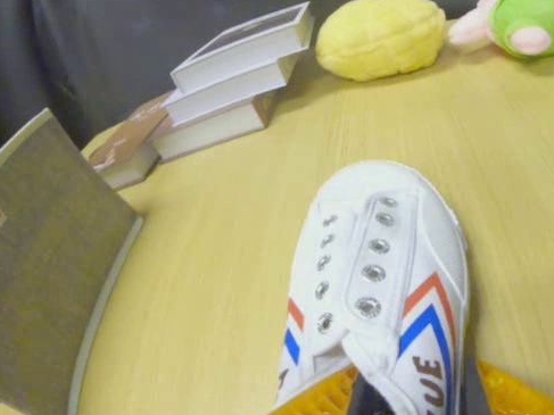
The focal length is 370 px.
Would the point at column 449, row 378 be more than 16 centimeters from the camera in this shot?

no

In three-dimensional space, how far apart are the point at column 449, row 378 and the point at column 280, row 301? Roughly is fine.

14 centimeters

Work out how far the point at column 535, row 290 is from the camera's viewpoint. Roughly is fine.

15 centimeters

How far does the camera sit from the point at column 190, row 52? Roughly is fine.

93 centimeters

